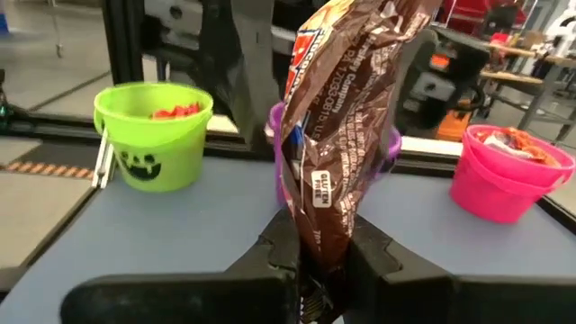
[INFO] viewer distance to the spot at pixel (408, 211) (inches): 18
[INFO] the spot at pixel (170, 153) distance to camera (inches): 15
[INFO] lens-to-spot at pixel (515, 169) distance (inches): 16
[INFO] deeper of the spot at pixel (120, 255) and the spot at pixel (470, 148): spot at pixel (470, 148)
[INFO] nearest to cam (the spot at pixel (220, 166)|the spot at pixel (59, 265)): spot at pixel (59, 265)
